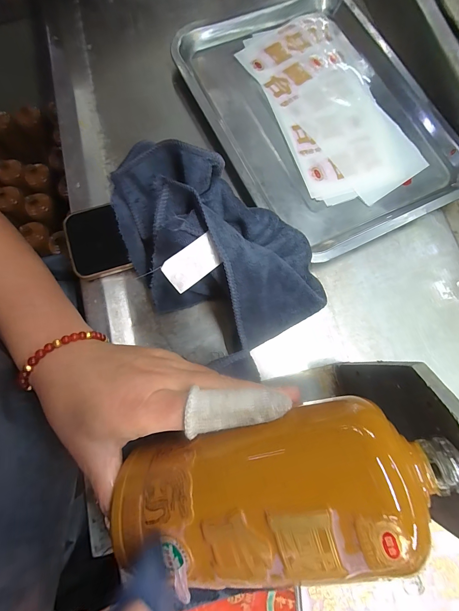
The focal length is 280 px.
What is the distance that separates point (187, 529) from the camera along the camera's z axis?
0.146 meters

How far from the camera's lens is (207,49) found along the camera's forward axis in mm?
360

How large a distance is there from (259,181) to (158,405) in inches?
10.53

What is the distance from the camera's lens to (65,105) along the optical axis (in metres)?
0.336

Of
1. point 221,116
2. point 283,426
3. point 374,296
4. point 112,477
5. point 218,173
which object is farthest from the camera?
point 221,116

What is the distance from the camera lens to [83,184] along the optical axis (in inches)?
12.34

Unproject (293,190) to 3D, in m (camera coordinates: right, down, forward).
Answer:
(0.076, -0.139, 0.321)

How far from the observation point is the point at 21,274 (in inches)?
9.04

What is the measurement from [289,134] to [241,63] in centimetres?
13.2

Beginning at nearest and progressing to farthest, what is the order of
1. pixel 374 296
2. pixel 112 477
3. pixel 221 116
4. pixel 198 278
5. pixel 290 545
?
pixel 290 545, pixel 112 477, pixel 198 278, pixel 374 296, pixel 221 116

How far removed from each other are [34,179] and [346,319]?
3.215 feet

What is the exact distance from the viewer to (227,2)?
41.2 centimetres

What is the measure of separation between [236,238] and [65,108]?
0.974ft

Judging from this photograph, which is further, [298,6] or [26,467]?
[298,6]

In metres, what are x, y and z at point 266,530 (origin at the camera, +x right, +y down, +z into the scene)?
(0.017, 0.103, 0.132)

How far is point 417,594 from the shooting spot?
0.234 metres

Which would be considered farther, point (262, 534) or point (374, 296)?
point (374, 296)

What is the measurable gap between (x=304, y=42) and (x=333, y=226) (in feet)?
0.930

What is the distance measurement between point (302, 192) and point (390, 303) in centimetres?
16.0

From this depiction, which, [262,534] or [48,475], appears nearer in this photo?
[262,534]

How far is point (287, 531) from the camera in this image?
129mm

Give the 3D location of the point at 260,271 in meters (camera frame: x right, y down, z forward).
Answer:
(0.027, -0.031, 0.236)

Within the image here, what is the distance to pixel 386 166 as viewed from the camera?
1.074ft
